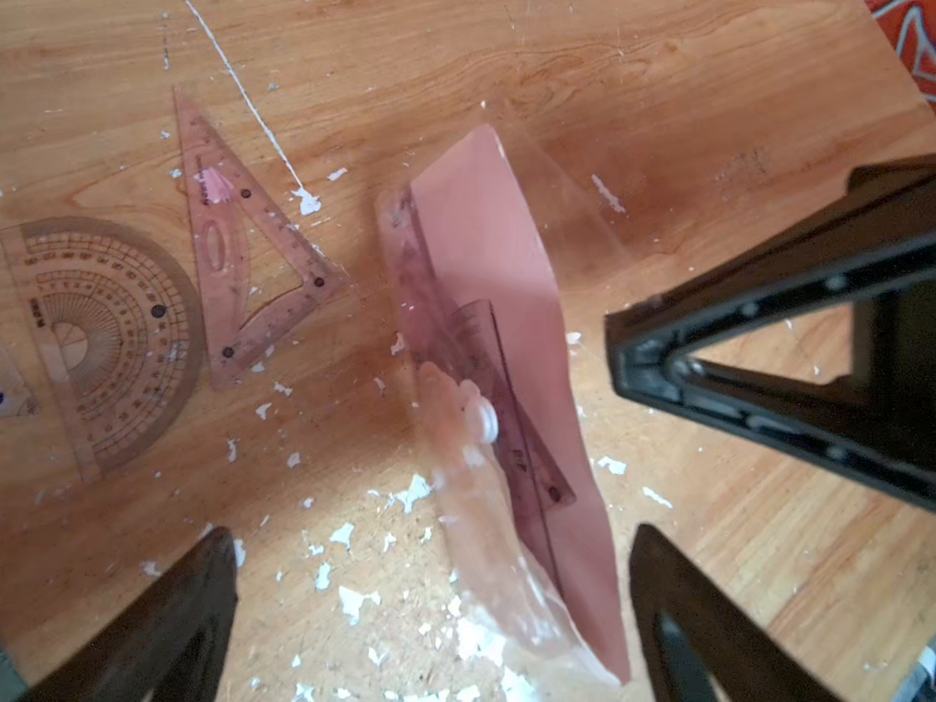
How long is the protractor at (117, 335) in reality (inches)? Answer: That's around 4 inches.
Tell me the distance from the viewpoint to the protractor at (117, 335). Give it in inches. Answer: About 7 inches.
